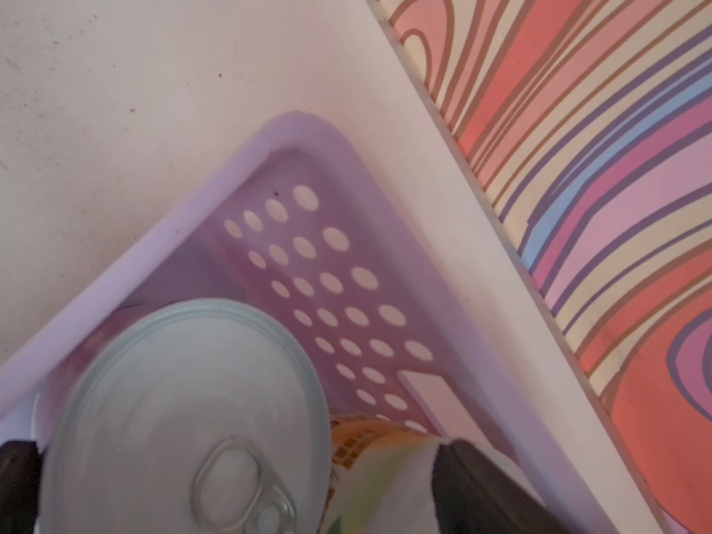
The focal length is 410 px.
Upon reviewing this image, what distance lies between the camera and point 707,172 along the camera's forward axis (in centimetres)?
26.8

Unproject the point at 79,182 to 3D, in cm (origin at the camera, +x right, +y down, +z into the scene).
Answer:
(-10.4, -2.9, 13.5)

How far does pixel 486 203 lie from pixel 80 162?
0.275 m

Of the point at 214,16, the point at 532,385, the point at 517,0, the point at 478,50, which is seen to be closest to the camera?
the point at 214,16

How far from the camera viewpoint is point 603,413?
40.1cm

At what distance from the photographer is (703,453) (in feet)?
1.281

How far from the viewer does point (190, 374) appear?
9.5cm

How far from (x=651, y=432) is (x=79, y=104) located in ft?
1.490

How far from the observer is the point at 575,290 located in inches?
13.87

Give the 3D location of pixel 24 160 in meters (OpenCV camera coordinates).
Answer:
(-0.118, -0.035, 0.122)

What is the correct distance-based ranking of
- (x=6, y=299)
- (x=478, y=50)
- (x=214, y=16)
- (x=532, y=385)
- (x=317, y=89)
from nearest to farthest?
(x=6, y=299), (x=214, y=16), (x=317, y=89), (x=478, y=50), (x=532, y=385)

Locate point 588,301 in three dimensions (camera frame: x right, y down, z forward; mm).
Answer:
(158, 20, 353)

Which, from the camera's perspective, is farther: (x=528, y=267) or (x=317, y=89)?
(x=528, y=267)

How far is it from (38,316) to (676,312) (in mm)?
367

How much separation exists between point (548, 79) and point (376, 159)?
0.109 m

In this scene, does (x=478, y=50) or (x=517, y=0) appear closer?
(x=517, y=0)

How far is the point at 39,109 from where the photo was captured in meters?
0.126

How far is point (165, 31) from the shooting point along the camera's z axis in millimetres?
163

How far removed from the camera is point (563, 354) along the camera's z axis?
0.373 metres

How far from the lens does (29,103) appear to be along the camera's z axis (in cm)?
12.4

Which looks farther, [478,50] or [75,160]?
[478,50]

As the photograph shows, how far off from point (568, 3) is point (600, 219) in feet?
0.418

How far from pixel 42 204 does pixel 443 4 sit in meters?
0.252
